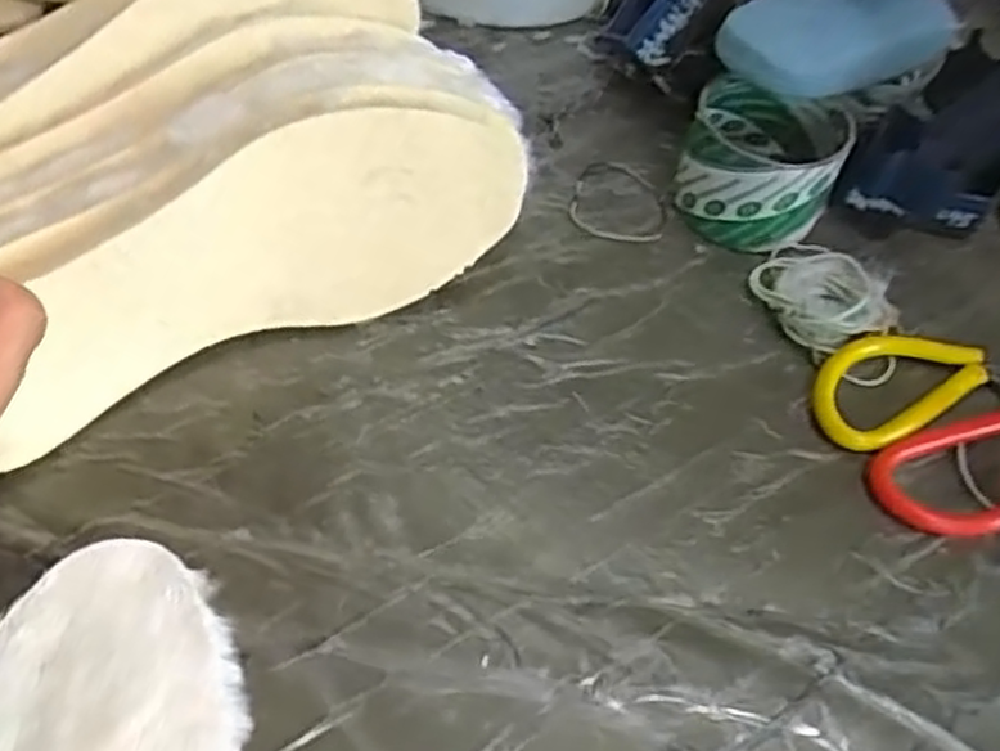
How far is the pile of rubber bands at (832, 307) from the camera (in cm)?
49.7
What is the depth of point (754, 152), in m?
0.50
